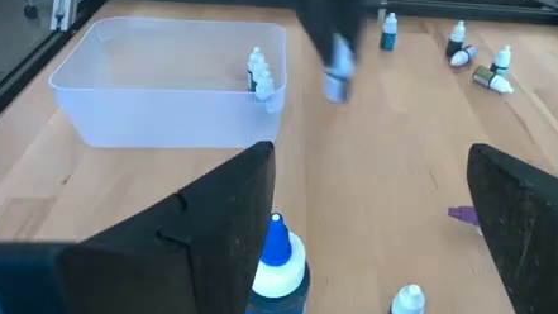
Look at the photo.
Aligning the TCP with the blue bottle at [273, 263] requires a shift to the left.
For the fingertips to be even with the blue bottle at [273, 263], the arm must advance 44 mm.
